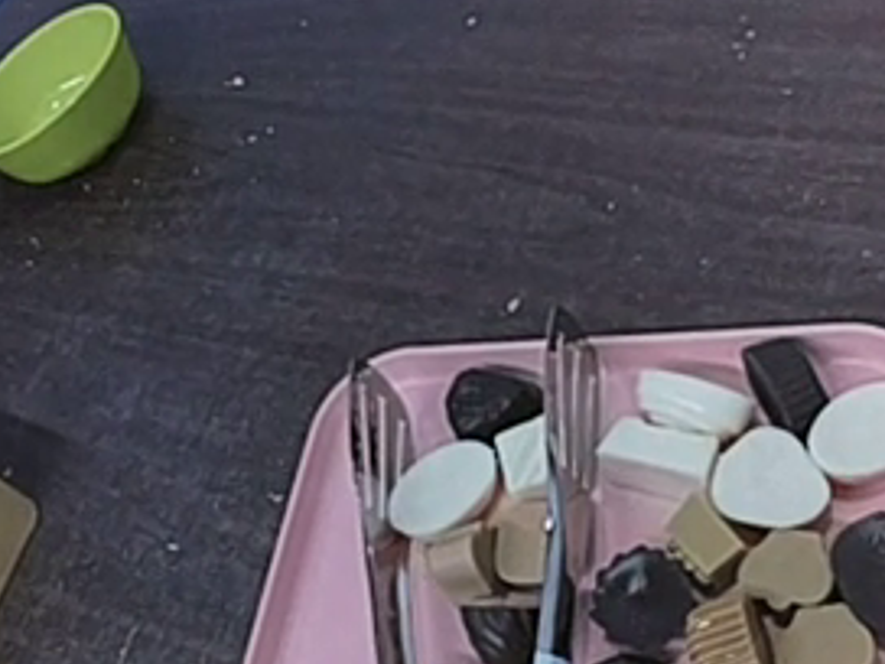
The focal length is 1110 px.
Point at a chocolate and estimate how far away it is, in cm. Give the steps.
Pixel: (749, 571)
Edge pixels: (740, 571), (831, 571)
Apparent span = 831 - 740 = 91 px
Actual span ≈ 2.5 cm
Distance from the camera = focal length * actual span / apparent span = 1110 * 2.5 / 91 = 30.5 cm
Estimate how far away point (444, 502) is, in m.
0.35
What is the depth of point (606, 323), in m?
0.39
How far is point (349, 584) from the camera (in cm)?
36.1
